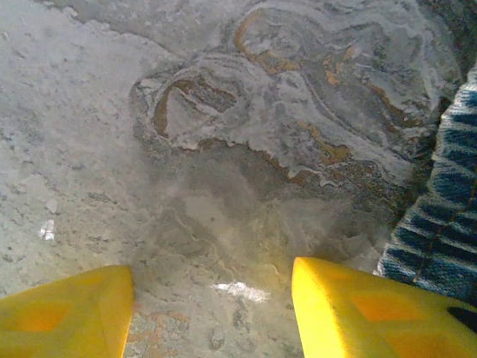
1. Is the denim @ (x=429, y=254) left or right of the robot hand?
Right
